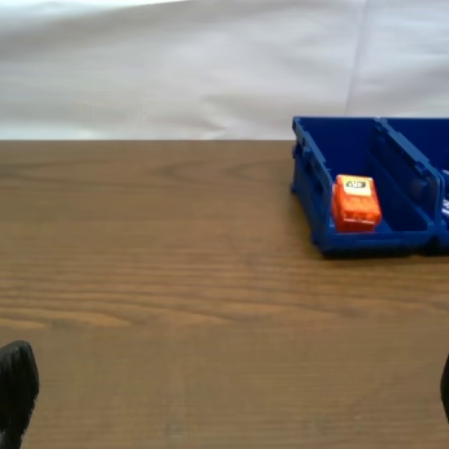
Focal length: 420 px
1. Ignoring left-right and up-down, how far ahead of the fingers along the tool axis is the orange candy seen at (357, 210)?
About 0.278 meters, forward only.
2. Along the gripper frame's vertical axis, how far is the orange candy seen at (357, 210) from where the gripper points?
It's 0.091 meters down in the gripper's frame.
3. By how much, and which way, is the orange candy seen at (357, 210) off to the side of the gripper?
Estimate: 0.096 meters to the right.
